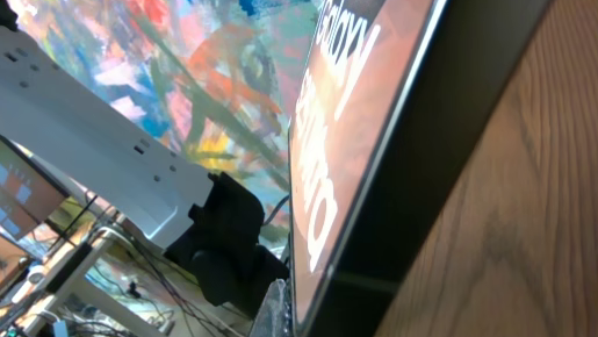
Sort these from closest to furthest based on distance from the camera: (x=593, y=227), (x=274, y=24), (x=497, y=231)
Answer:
(x=593, y=227)
(x=497, y=231)
(x=274, y=24)

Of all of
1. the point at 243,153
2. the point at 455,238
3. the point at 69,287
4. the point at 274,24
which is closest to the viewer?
the point at 455,238

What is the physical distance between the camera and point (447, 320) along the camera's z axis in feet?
0.94

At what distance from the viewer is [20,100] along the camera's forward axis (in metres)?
0.25

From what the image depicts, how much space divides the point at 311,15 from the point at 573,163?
61.4cm

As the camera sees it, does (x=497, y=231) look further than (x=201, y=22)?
No

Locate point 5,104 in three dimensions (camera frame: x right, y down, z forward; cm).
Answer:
(-19.7, -4.3, 24.8)

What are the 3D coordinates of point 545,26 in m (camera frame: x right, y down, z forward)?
(0.312, -0.180, 0.478)

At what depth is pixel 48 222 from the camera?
185.2 centimetres

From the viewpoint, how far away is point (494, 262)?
11.60 inches

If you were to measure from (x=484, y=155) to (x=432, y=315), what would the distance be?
0.18 m

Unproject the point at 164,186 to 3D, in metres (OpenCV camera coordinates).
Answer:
(-0.107, 0.014, 0.296)

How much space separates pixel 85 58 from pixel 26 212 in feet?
3.27

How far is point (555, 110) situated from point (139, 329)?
6.053ft

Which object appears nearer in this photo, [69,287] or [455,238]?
[455,238]

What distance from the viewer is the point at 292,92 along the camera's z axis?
3.095 feet

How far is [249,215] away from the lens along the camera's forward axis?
0.34 m

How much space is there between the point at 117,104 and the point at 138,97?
0.11 meters

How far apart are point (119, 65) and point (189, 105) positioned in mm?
238

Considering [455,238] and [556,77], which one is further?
[556,77]

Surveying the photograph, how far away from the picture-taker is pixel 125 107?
1.21 metres

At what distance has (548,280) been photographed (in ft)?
0.84

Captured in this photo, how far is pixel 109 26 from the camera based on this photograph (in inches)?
39.65
